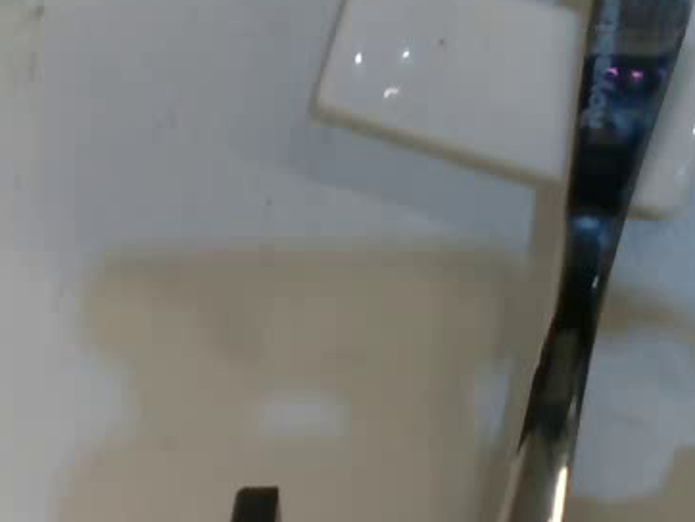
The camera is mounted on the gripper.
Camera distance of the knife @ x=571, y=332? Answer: 232 mm
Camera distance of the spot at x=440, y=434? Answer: 243 mm
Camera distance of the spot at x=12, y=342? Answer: 258 mm
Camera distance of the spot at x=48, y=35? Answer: 255 mm
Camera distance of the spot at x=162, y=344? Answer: 252 mm
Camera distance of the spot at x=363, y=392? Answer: 246 mm
